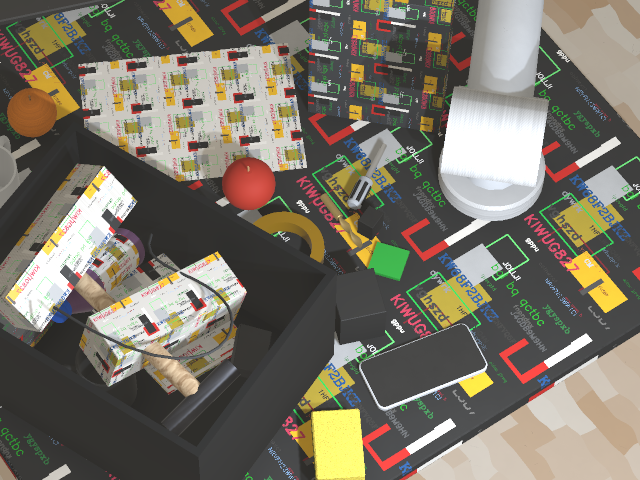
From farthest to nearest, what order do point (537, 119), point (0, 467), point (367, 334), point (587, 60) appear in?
point (587, 60) > point (0, 467) > point (367, 334) > point (537, 119)

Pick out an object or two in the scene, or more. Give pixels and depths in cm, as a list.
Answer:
- box [162, 317]: 293.0 cm

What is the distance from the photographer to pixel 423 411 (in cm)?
308.0

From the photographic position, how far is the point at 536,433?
3.780 metres

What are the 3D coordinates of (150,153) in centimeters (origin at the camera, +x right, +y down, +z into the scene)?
(-23.3, -11.9, 327.3)

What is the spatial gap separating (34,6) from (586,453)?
3.709 ft

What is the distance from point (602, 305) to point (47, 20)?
34.99 inches

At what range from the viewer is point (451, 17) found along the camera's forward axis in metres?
3.074

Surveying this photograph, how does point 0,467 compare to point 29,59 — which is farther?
point 0,467

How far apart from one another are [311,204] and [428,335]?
0.256m

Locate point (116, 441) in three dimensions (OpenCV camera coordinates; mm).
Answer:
(-250, 247, 2924)

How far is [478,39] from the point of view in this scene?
304.9 cm

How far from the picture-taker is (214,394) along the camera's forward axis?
2879 millimetres

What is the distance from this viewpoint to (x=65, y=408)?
2.939 meters

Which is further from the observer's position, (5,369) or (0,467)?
(0,467)

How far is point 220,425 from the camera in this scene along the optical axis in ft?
9.260

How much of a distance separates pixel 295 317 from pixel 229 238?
0.170m

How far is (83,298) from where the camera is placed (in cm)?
299.1
